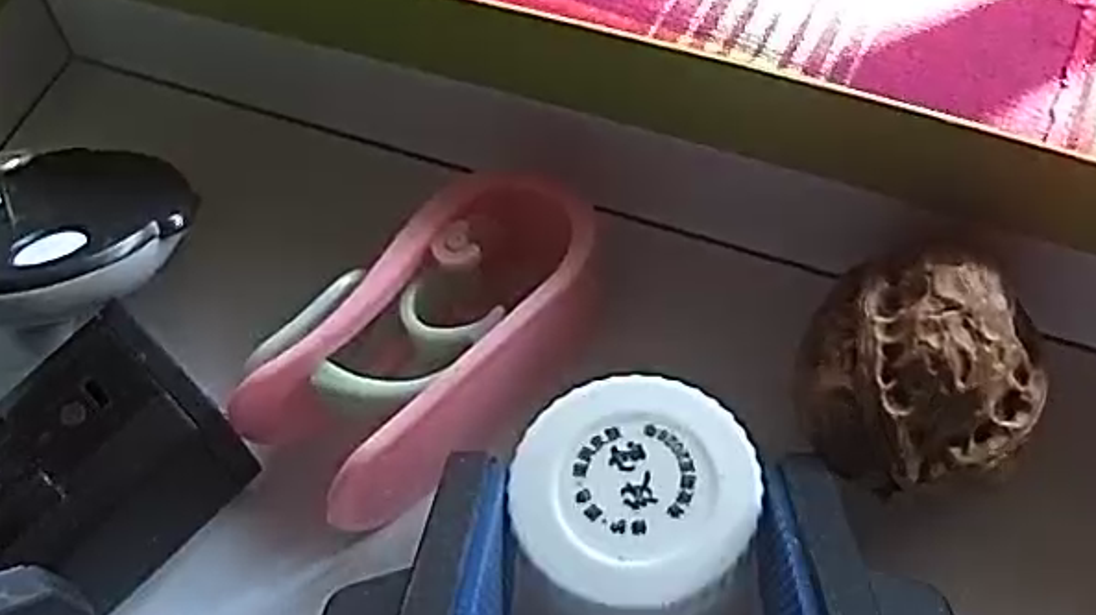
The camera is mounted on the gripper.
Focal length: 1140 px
> I want to know how far the walnut is from the camera. Measure in millimeters.
113 millimetres.
> Before I pick it up, is the walnut wider than 10 millimetres?
Yes.
